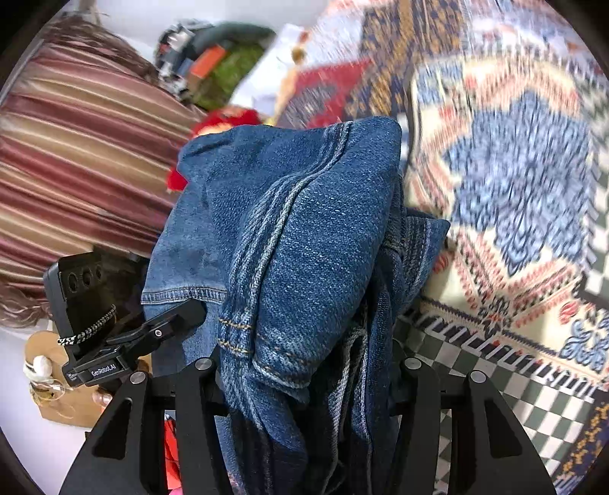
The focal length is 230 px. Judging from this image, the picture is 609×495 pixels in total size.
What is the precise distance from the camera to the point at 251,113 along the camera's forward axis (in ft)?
1.533

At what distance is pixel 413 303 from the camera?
0.471ft

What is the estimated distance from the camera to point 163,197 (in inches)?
52.58

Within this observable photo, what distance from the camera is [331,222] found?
6.9cm

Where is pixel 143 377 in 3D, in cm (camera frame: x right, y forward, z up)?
(-6.1, 6.3, -4.5)

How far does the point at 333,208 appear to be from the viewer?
0.071m

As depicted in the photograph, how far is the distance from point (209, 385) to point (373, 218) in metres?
0.082

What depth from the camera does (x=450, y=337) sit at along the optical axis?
0.120m

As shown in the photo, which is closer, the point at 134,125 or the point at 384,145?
the point at 384,145

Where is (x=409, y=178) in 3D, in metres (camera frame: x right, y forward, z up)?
(0.080, 0.164, 0.061)

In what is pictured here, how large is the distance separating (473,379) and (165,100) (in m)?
1.874

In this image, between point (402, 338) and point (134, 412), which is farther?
point (402, 338)

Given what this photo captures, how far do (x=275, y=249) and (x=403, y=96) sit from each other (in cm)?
22.5

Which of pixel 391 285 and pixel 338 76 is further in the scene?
pixel 338 76

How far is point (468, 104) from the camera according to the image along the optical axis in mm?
126

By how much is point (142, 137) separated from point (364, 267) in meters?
1.777

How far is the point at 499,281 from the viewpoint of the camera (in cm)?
10.6

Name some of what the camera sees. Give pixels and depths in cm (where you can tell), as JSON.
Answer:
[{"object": "patchwork patterned bedspread", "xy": [514, 190]}, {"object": "striped curtain", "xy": [76, 152]}, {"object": "jeans", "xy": [305, 236], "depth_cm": 6.9}]
